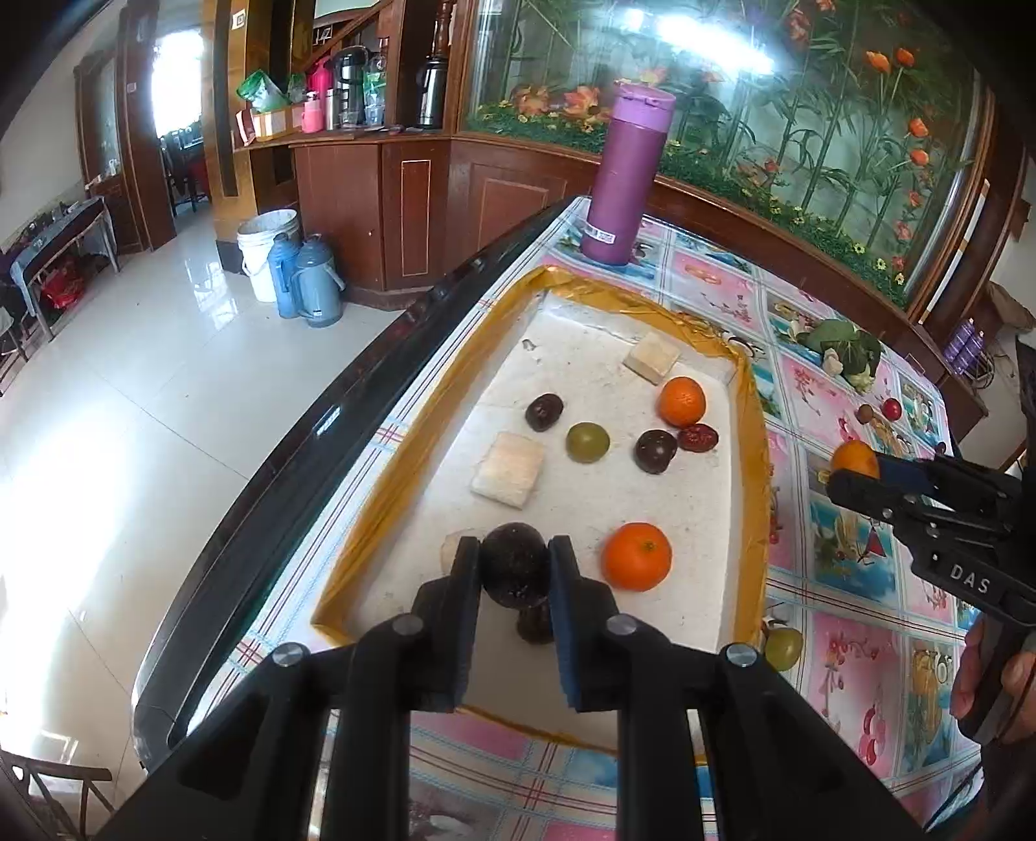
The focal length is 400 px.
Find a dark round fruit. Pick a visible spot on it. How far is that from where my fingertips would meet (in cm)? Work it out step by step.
Where the fingertips would meet: at (511, 549), depth ≈ 13.1 cm
Dark round fruit: at (544, 410), depth ≈ 24.1 cm
Ahead = object depth - fingertip depth = 24.1 - 13.1 = 11.0 cm
Right of the fingertips ≈ 2.0 cm
Down from the fingertips ≈ -5.6 cm
Straight-line distance = √(ahead² + right² + down²) = √(11.0² + 2.0² + (-5.6)²) = 12.5 cm
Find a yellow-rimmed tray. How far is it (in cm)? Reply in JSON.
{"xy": [559, 331], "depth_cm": 30.7}
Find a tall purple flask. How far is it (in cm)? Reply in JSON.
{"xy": [641, 115], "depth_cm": 27.7}
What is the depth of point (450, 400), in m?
0.211
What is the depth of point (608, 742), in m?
0.142
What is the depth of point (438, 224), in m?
1.300
